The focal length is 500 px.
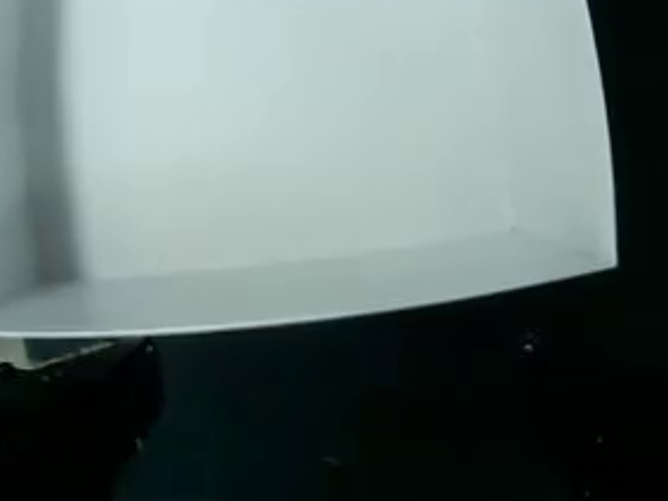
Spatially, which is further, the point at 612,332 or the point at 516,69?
the point at 612,332

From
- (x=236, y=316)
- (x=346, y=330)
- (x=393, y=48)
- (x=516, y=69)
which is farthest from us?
(x=346, y=330)

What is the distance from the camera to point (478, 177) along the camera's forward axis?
34.0 centimetres

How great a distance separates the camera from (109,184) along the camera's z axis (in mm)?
340

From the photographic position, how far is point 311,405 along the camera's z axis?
1.211ft

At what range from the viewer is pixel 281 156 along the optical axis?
0.337 metres

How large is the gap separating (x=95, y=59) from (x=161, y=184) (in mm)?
110

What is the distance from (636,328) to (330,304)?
29.1cm

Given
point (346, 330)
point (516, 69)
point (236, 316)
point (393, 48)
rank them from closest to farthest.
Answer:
point (236, 316) < point (516, 69) < point (393, 48) < point (346, 330)

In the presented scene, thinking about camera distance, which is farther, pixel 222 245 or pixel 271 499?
pixel 271 499

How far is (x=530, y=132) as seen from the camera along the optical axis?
28.6cm

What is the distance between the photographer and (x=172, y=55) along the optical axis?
32.4 cm

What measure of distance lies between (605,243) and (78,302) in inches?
11.64

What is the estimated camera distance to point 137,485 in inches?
15.22

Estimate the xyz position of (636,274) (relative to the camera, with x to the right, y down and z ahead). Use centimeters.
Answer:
(24.6, 2.8, 35.4)

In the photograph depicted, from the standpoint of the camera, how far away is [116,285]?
12.69 inches

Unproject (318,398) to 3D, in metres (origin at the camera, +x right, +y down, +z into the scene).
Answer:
(-0.011, 0.113, 0.368)

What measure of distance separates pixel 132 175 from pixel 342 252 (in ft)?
0.530

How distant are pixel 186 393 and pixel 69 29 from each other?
0.299 metres

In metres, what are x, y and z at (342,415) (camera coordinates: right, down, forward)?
(0.006, 0.128, 0.371)

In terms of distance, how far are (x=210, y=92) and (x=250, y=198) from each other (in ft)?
0.263

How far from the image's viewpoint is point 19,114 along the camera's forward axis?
0.327 metres
